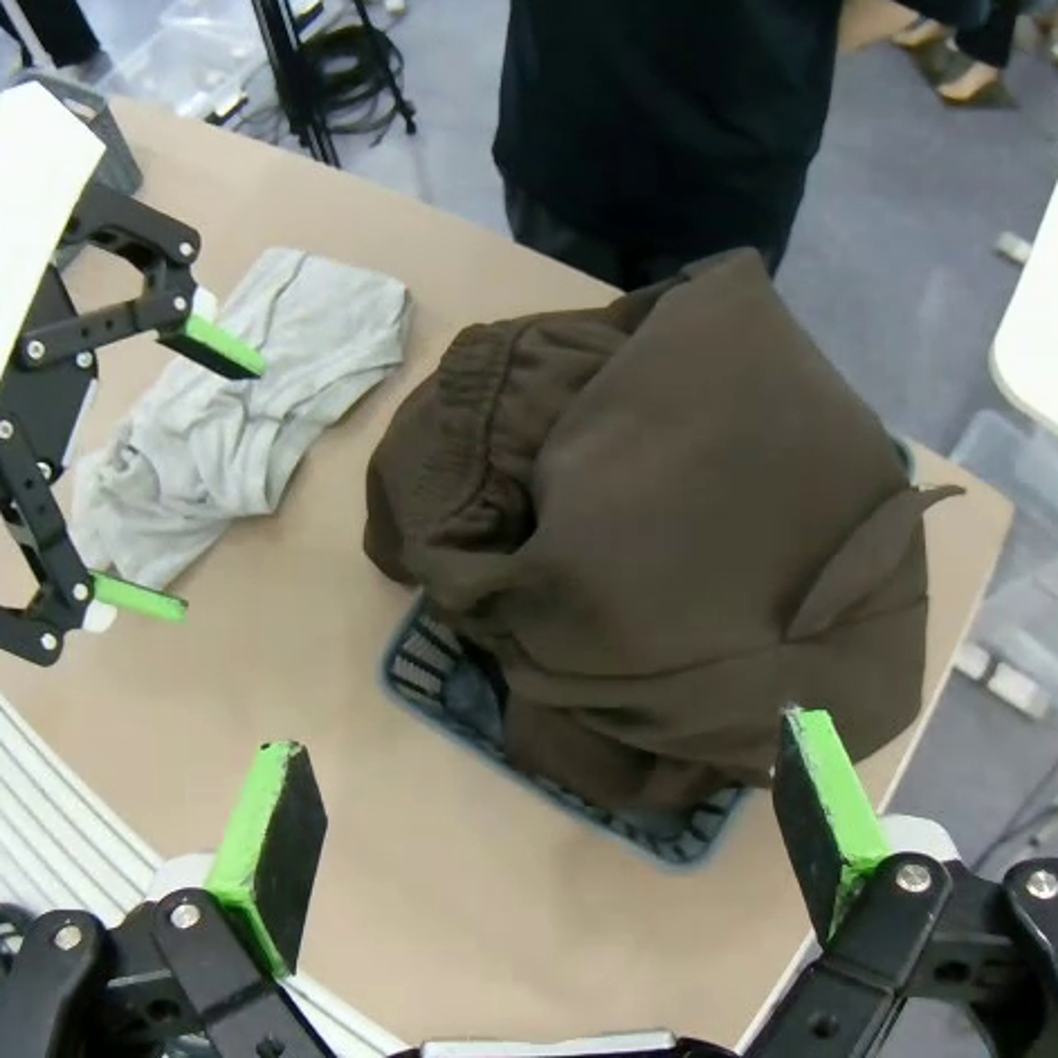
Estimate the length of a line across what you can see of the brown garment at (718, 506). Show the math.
True size ≈ 23.2 cm
Endpoints: (500, 657), (866, 405)
Size in pixels = √((866 − 500)² + (657 − 405)²) = 444 px
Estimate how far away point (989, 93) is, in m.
1.96
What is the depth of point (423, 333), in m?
0.68
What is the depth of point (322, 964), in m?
0.52
